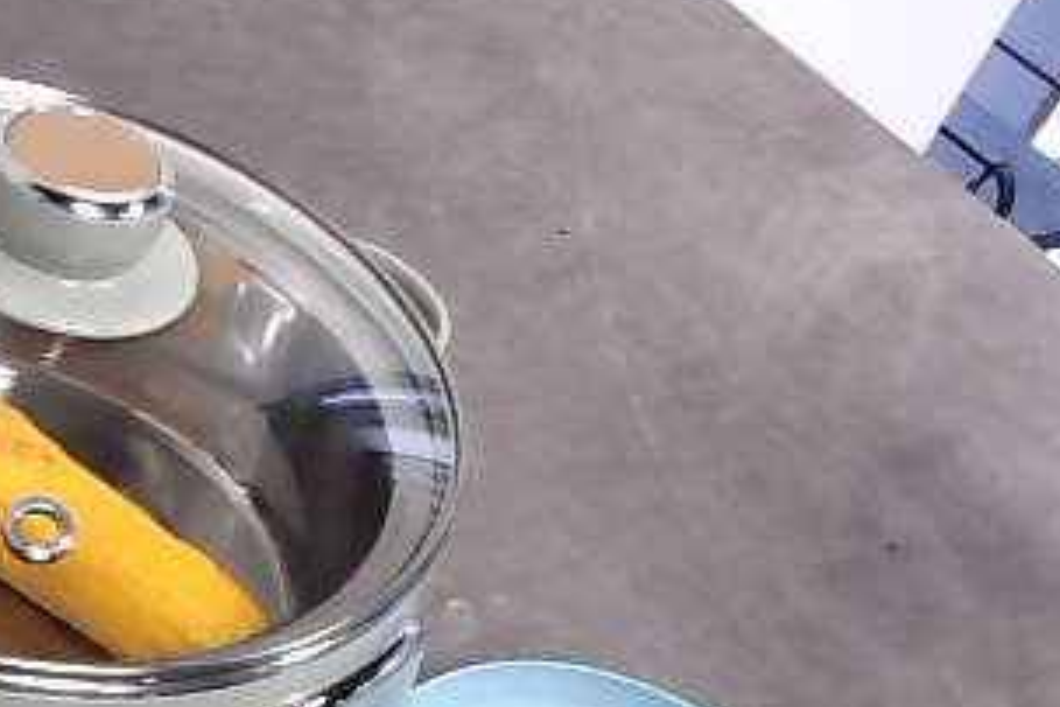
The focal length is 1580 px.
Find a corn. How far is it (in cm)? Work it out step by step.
Location: (141, 589)
Edge pixels: (29, 595), (113, 487)
Span in pixels = sqrt((113 - 29)**2 + (595 - 487)**2) = 137 px
Real span ~ 4.0 cm
Depth = focal length * real span / span in pixels = 1580 * 4.0 / 137 = 46.1 cm
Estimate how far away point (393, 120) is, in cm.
86.9
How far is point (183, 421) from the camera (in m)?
0.521
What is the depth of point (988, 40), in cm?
162.9
